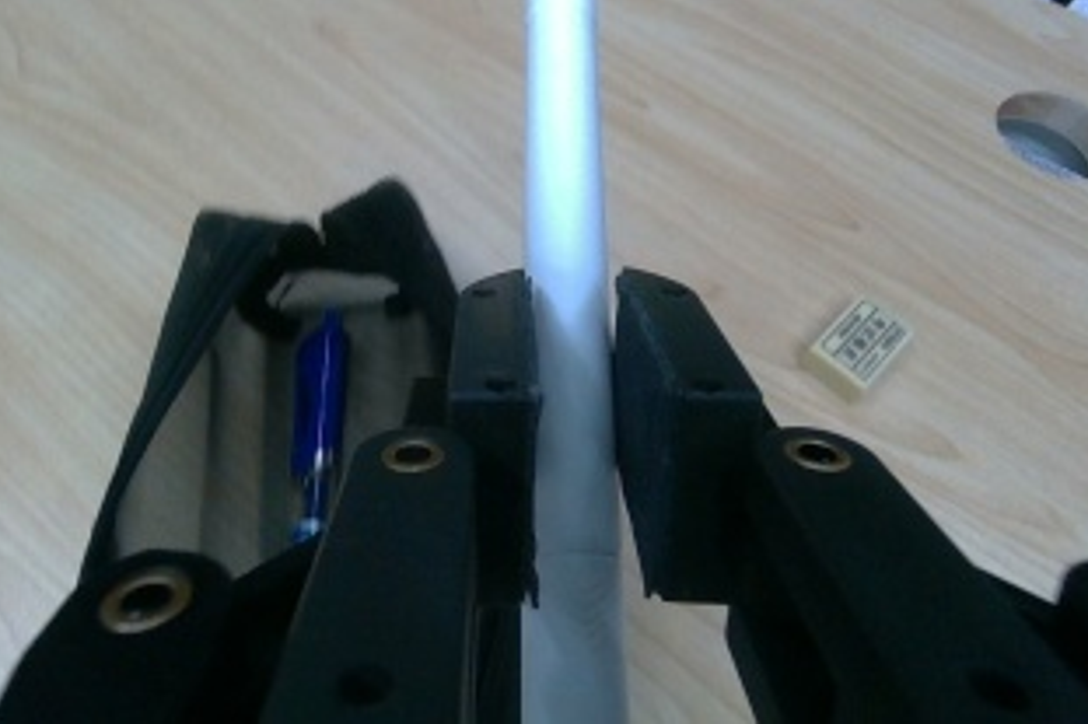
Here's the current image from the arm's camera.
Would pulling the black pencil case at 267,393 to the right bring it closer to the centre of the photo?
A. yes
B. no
A

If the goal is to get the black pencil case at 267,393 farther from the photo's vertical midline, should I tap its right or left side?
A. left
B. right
B

